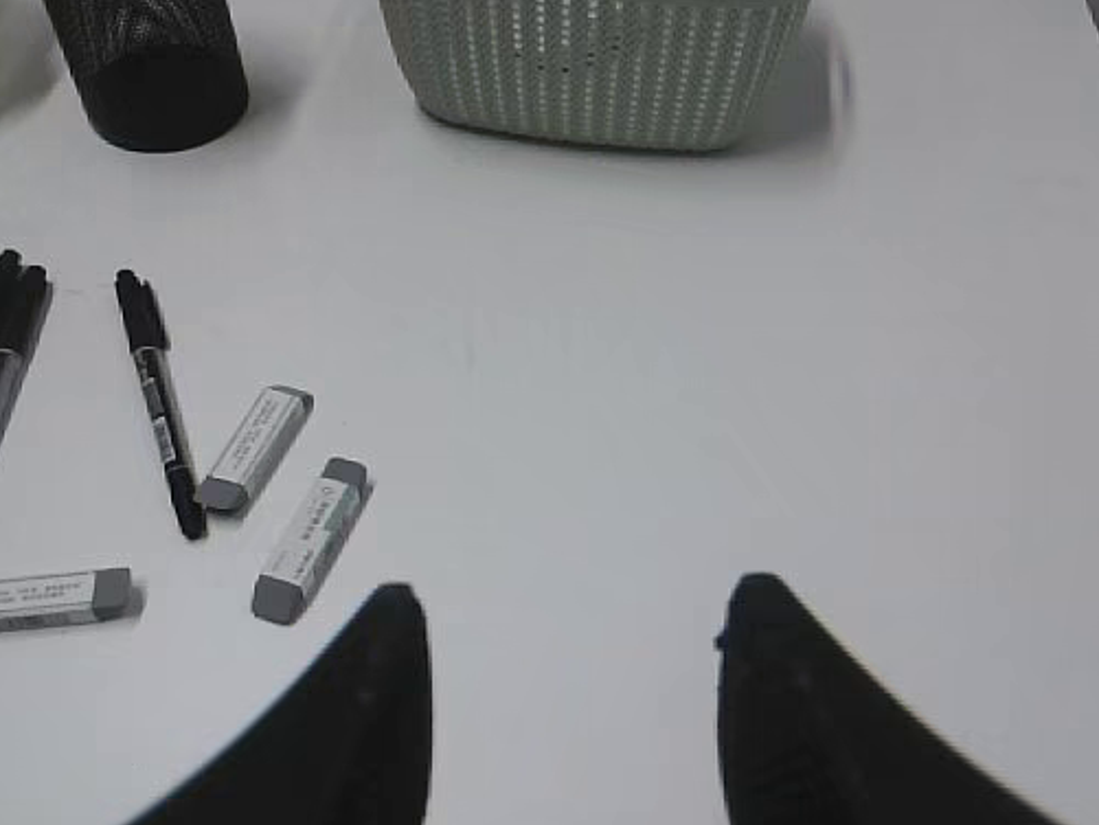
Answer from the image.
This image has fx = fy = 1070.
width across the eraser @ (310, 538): 2.0 cm
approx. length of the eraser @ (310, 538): 6.3 cm
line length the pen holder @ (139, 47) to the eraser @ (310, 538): 24.4 cm
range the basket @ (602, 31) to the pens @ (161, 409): 23.4 cm
